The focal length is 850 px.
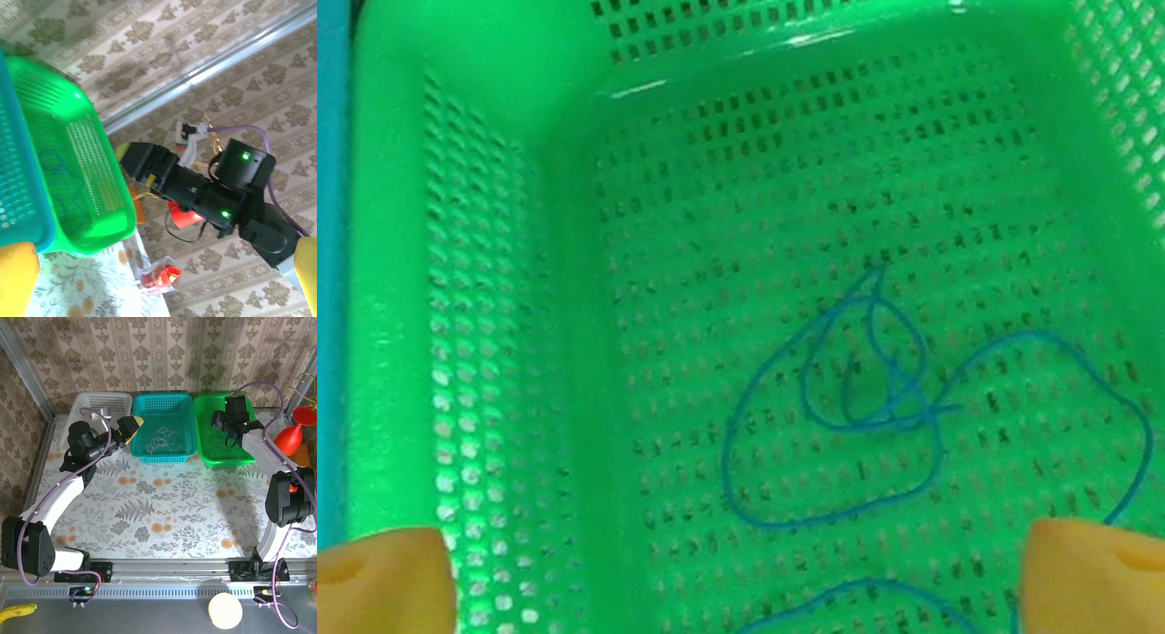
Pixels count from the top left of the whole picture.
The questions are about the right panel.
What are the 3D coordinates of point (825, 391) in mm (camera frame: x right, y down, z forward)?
(28, 25, 292)

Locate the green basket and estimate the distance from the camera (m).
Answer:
(493, 7), 0.291 m

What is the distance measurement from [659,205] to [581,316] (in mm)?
52

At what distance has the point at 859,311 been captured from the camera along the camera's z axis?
300 millimetres

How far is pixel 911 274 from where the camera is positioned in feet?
0.99

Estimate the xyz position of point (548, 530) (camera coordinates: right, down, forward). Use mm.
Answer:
(-58, 64, 261)

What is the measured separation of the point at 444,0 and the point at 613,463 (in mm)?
167

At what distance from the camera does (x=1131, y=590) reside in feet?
0.25

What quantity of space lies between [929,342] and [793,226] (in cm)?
6.5

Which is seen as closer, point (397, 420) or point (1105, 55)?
point (397, 420)

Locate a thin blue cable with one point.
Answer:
(896, 386)

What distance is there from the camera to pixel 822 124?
32.5 centimetres

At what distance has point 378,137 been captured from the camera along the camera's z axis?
241 millimetres

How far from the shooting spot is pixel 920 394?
0.29 metres

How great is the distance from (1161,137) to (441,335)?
23.0 centimetres

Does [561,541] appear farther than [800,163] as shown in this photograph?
No

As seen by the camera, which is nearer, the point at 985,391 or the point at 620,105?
the point at 985,391

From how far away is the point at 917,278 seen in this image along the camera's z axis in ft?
0.98

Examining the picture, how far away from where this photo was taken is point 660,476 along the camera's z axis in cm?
29.2
